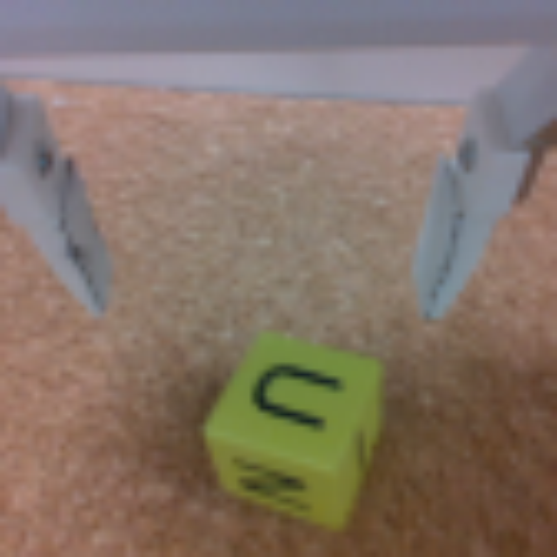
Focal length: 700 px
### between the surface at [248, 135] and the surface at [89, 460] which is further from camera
the surface at [248, 135]

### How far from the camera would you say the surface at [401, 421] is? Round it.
8 inches

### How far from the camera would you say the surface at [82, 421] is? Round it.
8 inches

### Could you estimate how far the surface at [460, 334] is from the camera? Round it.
9 inches

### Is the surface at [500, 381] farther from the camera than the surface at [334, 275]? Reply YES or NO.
NO

